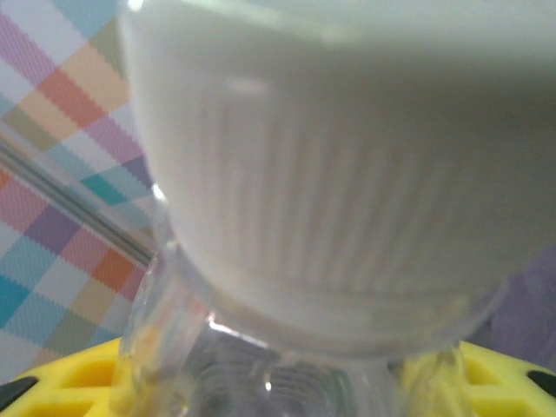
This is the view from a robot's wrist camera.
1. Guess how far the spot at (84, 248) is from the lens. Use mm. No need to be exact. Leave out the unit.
824
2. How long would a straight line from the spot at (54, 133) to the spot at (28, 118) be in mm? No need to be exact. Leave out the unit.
48
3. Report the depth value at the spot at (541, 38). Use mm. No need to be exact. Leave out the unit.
135
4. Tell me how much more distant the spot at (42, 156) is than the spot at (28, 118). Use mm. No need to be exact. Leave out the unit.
95
